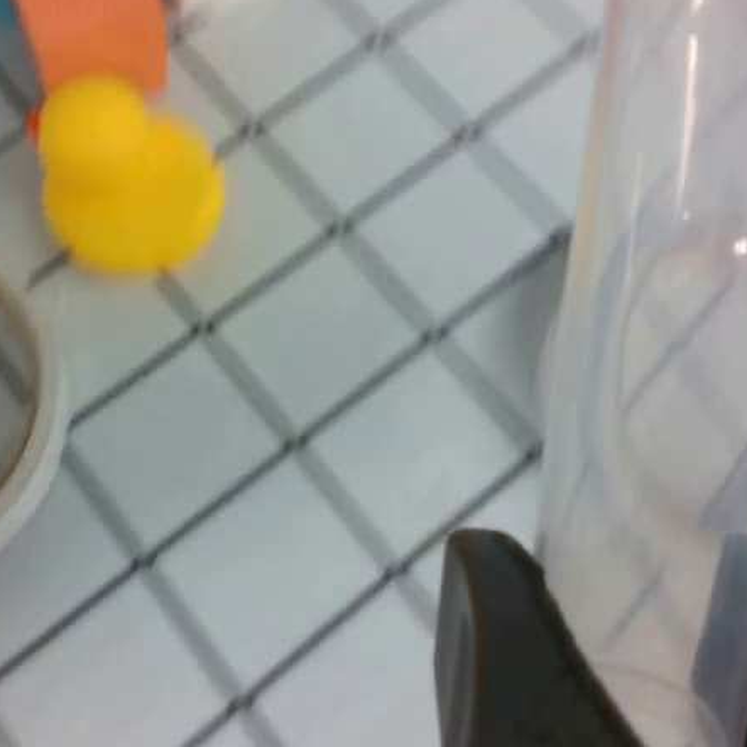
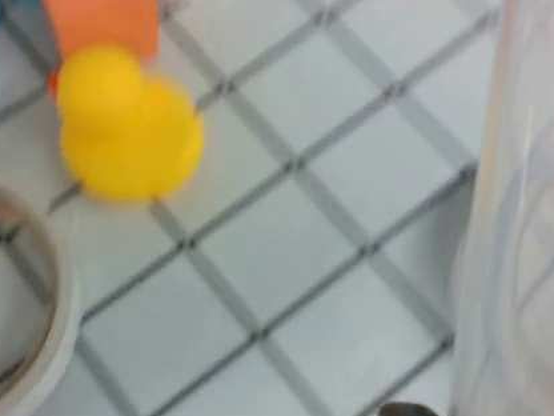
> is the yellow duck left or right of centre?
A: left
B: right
A: left
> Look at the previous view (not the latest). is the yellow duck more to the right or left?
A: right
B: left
B: left
